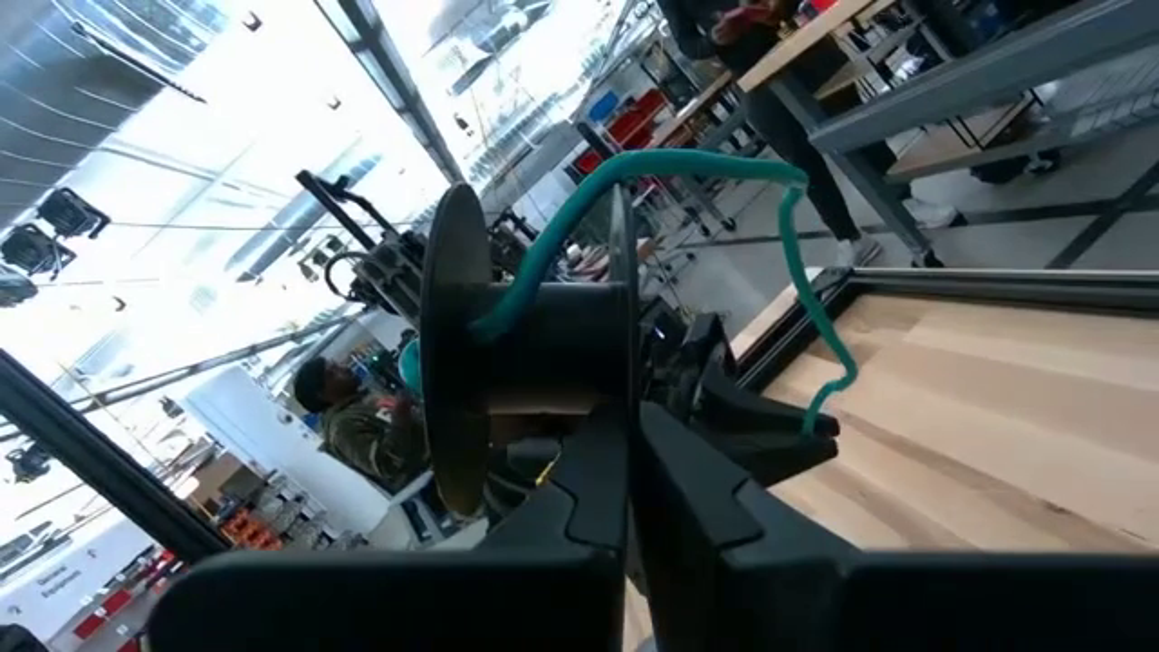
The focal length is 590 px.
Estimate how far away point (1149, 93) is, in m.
1.111
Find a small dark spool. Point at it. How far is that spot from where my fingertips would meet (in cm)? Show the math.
Where the fingertips would meet: at (633, 420), depth ≈ 10.9 cm
Small dark spool: at (556, 364), depth ≈ 11.2 cm
Ahead = object depth - fingertip depth = 11.2 - 10.9 = 0.3 cm
Right of the fingertips ≈ -1.4 cm
Down from the fingertips ≈ -1.0 cm
Total distance = √(ahead² + right² + down²) = √(0.3² + (-1.4)² + (-1.0)²) = 1.7 cm
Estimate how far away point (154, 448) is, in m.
4.517
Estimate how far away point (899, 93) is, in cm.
156.3
